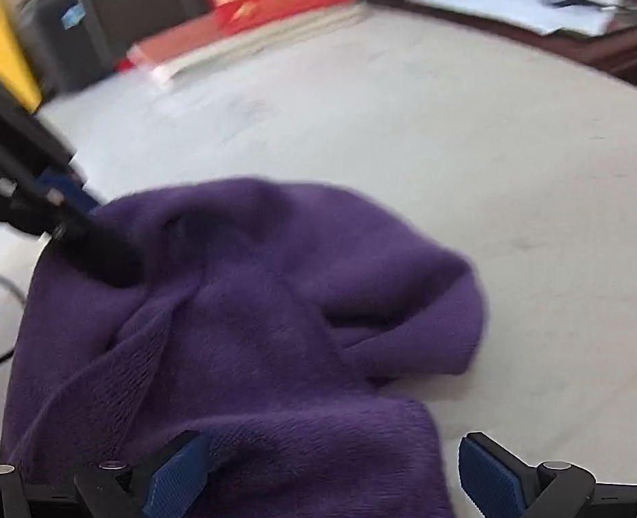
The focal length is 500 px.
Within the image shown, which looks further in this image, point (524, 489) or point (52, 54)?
point (52, 54)

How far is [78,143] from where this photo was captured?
0.518 meters

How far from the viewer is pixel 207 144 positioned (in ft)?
1.382

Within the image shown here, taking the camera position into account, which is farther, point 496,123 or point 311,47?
point 311,47

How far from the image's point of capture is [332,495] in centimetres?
13.6

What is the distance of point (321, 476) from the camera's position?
13.8cm

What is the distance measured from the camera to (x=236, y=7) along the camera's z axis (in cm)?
55.4

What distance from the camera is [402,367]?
7.32 inches

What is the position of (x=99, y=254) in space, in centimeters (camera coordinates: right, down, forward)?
(-9.6, -0.4, 20.9)

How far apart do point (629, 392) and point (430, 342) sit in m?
0.091

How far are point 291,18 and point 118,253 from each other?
478 mm

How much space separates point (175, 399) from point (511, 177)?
0.792ft

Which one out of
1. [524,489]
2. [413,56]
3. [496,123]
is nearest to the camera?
[524,489]

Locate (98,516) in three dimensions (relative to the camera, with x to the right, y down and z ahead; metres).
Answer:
(-0.035, 0.040, 0.067)

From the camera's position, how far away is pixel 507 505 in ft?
0.293

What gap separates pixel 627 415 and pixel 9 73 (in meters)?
0.819

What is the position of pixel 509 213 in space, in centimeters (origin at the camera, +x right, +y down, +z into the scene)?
(10.9, -2.8, 27.7)

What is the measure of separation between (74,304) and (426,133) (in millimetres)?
269

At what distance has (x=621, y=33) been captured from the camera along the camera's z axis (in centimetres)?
57.0

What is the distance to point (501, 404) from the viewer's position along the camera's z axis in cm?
19.1

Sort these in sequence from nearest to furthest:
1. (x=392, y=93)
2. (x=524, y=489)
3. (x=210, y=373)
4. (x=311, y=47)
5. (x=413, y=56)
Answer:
1. (x=524, y=489)
2. (x=210, y=373)
3. (x=392, y=93)
4. (x=413, y=56)
5. (x=311, y=47)

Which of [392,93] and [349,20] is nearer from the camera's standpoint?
[392,93]

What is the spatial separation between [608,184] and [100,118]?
0.538 meters
